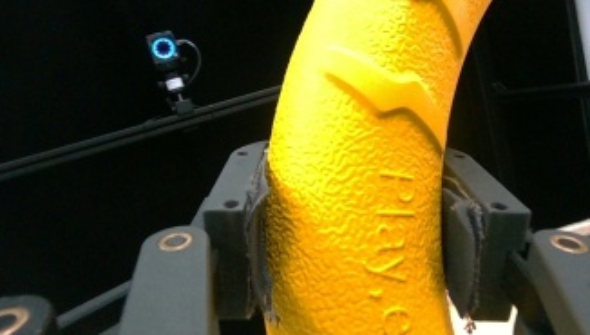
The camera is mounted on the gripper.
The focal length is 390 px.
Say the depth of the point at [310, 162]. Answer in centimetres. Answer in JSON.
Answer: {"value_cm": 7.7}
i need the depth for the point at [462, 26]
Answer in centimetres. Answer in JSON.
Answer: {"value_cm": 7.6}
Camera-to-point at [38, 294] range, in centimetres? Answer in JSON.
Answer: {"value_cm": 107.7}
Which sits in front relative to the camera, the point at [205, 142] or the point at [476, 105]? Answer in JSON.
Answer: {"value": "point at [205, 142]"}
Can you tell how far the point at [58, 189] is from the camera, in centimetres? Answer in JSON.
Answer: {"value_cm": 104.8}
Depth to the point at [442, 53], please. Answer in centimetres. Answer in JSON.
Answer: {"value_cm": 7.5}
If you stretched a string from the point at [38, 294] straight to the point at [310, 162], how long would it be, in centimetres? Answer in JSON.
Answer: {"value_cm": 125.2}
